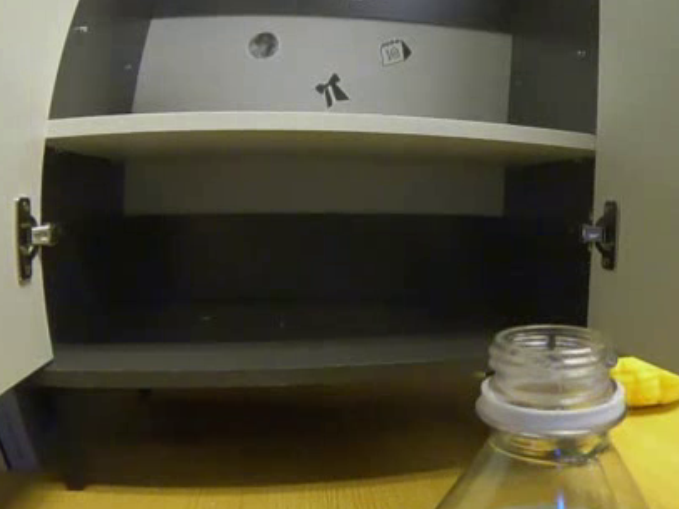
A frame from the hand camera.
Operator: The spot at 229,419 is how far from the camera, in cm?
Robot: The spot at 229,419 sits about 59.2 centimeters away.
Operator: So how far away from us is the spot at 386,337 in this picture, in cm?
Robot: 48.1 centimeters.
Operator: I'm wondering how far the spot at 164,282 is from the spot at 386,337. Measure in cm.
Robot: Roughly 31.1 centimeters in a straight line.
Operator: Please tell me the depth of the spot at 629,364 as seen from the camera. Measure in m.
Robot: 0.530 meters, roughly.
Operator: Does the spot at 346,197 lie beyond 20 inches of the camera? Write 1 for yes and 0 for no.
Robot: 1
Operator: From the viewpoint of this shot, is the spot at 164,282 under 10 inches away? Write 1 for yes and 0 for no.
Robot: 0
